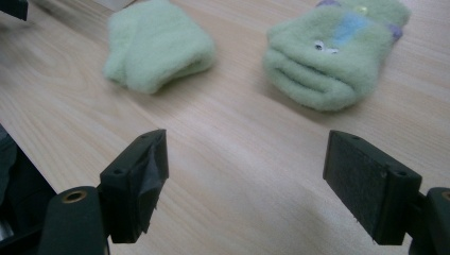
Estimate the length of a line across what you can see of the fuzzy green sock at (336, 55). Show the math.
True size ≈ 7.2 cm
Edge pixels: (264, 55), (385, 55)
Size in the image = 385 - 264 = 121 px
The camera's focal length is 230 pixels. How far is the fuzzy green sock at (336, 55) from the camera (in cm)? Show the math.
Distance from the camera = focal length * true size / size in the image = 230 * 7.2 / 121 = 13.7 cm
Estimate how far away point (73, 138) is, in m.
0.17
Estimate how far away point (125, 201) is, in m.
0.06
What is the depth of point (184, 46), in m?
0.17
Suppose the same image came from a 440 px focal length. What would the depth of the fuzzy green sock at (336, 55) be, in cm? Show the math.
Distance from the camera = focal length * true size / size in the image = 440 * 7.2 / 121 = 26.2 cm
